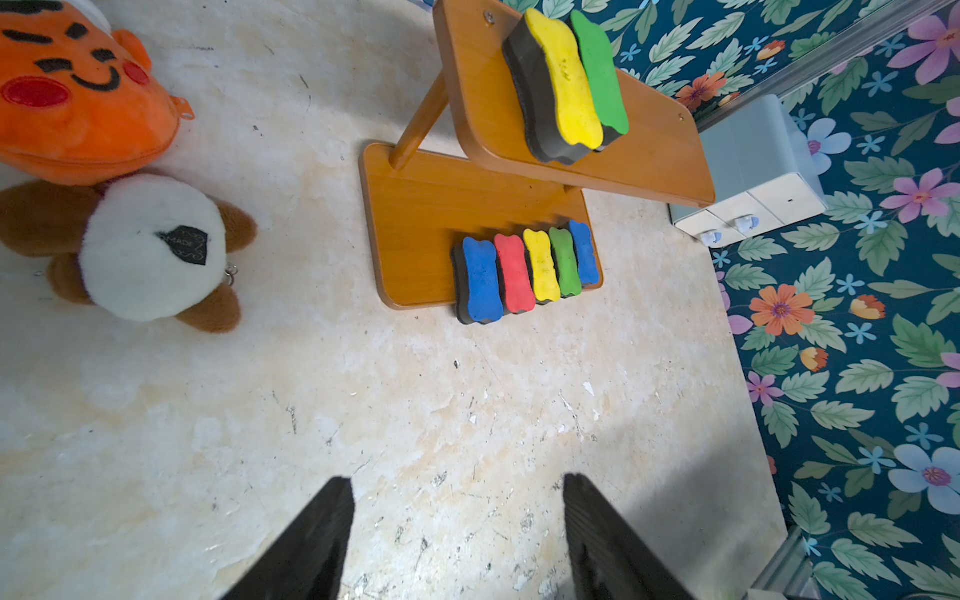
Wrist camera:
1. Find the distance between the orange plush toy seen at (91,117) and the camera. (Unit: cm)
15.4 centimetres
2. gripper pushed 60 centimetres where it points... still short of the yellow eraser seen at (535,238)? Return a boolean.
false
3. Are my fingertips within 8 centimetres of the brown-white plush seen at (138,238)? Return a boolean.
false
4. Does the end effector have to travel left to line up with the orange plush toy seen at (91,117)? Return a boolean.
true
5. Does the extended centerline of the gripper come within 5 centimetres of the yellow eraser seen at (535,238)? Return a boolean.
false
6. Vertically, in the tool's frame, how far is it from the tool tip's line to the orange plush toy seen at (91,117)? (Unit: cm)
up by 9.0 centimetres
